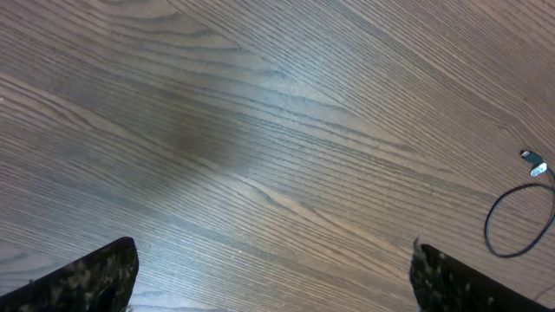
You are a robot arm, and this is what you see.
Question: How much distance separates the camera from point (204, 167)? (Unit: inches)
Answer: 11.9 inches

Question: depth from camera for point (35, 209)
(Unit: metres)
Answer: 0.278 metres

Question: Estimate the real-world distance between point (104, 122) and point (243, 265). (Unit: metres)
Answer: 0.217 metres

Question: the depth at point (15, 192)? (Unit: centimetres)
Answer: 27.0 centimetres

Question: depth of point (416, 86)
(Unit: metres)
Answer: 0.330 metres

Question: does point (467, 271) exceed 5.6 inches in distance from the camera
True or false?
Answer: False

